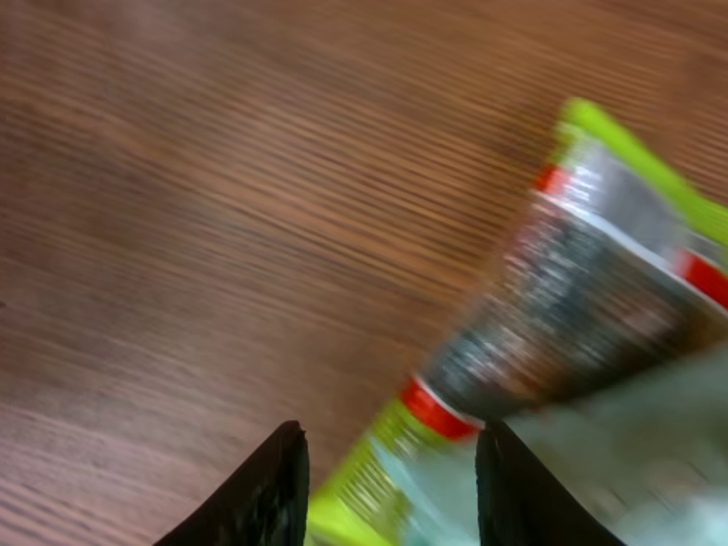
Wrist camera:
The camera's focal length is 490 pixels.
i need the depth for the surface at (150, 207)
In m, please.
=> 0.167 m
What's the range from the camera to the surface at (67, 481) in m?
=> 0.182 m
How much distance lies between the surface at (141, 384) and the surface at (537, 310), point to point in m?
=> 0.137 m
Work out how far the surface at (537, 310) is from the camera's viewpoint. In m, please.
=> 0.157 m
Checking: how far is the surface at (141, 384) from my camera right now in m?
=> 0.175 m
